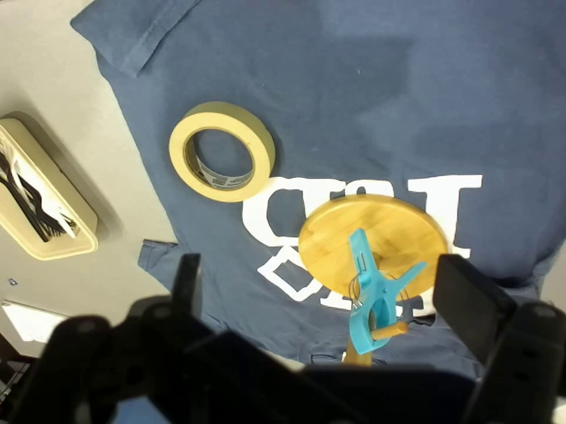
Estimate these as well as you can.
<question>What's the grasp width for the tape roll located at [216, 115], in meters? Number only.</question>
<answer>0.111</answer>
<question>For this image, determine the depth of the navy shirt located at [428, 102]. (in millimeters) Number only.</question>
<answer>378</answer>
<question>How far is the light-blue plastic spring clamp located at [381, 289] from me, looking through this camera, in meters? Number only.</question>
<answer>0.431</answer>
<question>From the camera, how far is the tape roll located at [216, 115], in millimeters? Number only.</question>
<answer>429</answer>
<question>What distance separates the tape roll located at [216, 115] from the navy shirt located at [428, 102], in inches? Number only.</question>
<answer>7.6</answer>
